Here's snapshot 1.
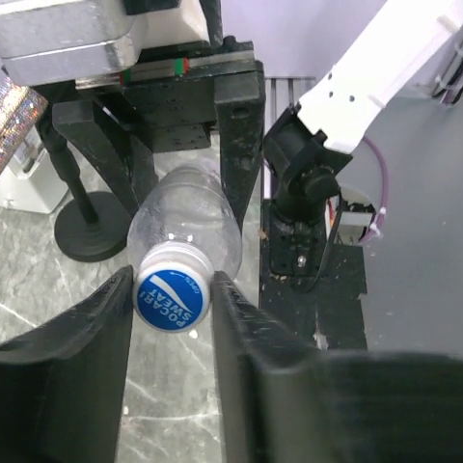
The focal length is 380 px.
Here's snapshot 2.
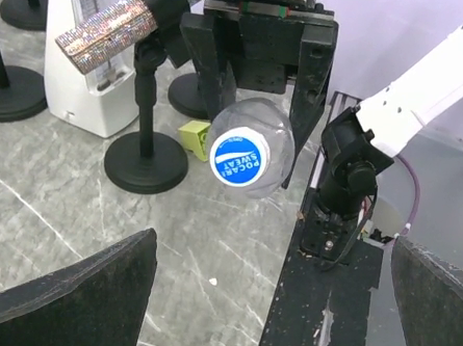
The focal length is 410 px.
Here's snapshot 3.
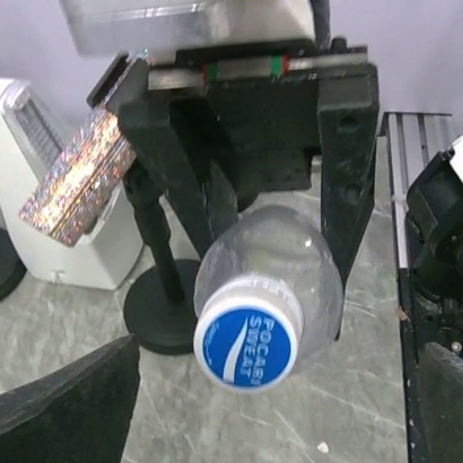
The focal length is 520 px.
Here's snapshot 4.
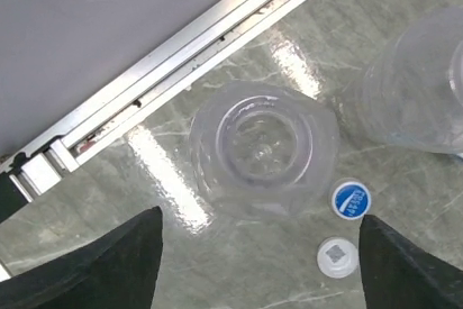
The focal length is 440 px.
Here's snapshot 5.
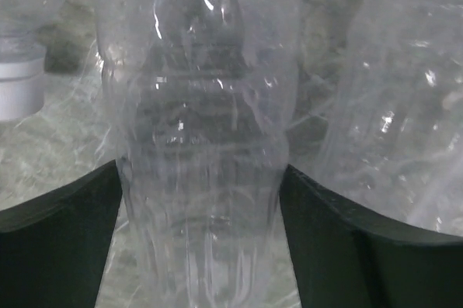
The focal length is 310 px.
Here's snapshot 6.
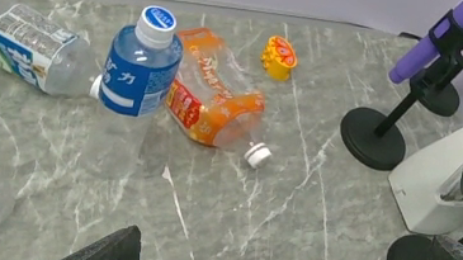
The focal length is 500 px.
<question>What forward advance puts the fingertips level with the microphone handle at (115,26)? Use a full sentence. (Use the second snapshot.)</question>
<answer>Projected onto the approach axis, the distance from the fingertips to the microphone handle at (115,26) comes to 27.8 cm.</answer>
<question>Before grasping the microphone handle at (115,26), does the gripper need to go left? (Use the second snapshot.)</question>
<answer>yes</answer>
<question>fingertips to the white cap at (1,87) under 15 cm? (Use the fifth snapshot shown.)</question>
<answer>yes</answer>
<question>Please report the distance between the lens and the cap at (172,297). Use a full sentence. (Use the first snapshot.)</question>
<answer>From the look of it, the cap at (172,297) is 13.8 cm from the camera.</answer>
